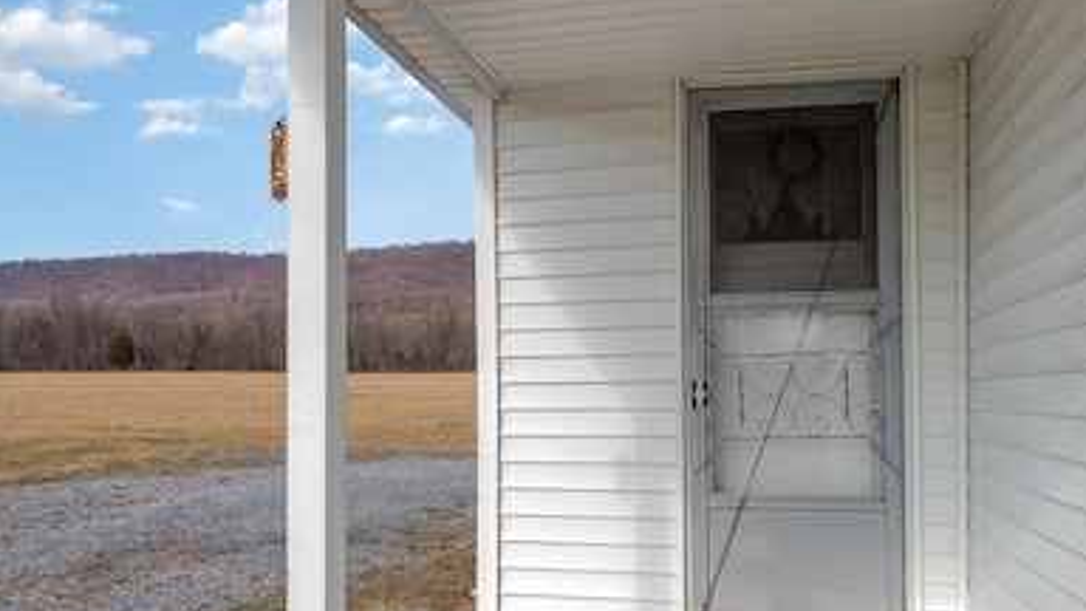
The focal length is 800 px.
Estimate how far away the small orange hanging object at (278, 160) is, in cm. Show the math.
Edge pixels: (279, 119), (278, 202)
True size ≈ 20.3 cm
Apparent size = √((279 − 278)² + (202 − 119)²) = 83 px
Depth = focal length × true size ÷ apparent size = 800 × 20.3 ÷ 83 = 195.7 cm
